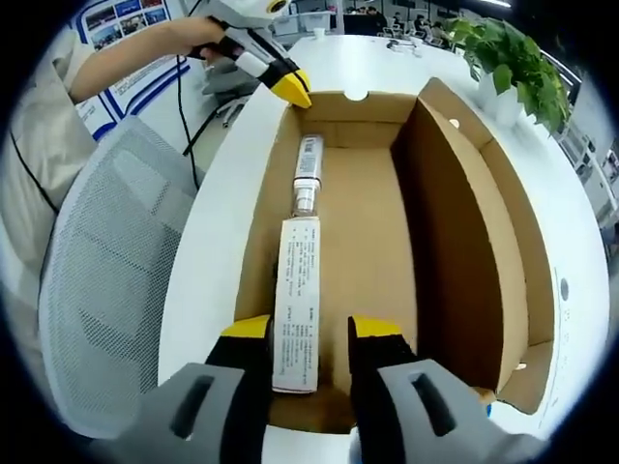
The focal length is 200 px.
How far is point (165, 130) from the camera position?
1.291 meters

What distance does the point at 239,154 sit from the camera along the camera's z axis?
0.961ft

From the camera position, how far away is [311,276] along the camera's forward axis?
12.1 cm

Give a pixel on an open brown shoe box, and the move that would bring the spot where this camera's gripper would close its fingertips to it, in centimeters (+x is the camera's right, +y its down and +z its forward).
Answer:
(256, 251), offset (-4.6, -4.0, 0.2)

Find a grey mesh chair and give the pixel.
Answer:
(106, 290)

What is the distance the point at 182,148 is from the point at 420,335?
2097mm

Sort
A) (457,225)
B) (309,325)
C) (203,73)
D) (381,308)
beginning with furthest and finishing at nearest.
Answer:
(203,73), (381,308), (457,225), (309,325)

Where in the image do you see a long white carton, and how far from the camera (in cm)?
(297, 300), 11.5 cm

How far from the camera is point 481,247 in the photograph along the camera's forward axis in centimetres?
10.2

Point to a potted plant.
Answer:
(513, 48)

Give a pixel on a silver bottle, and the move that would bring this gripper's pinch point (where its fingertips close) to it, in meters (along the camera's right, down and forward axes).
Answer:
(307,174), offset (-0.015, -0.113, 0.083)

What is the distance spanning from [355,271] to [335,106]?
7.34 inches

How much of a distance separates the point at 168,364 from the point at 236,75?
2139mm

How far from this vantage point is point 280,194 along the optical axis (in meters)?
0.175

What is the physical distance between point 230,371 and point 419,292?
0.171 m

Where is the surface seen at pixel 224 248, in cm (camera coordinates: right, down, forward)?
(-9.6, 2.3, 21.4)

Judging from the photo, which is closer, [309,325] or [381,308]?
[309,325]

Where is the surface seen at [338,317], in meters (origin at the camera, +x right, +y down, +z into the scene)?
(0.024, 0.078, 0.165)

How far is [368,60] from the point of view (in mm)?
503

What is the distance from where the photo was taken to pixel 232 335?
83mm

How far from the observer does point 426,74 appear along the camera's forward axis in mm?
433

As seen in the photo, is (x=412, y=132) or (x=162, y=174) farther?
(x=162, y=174)
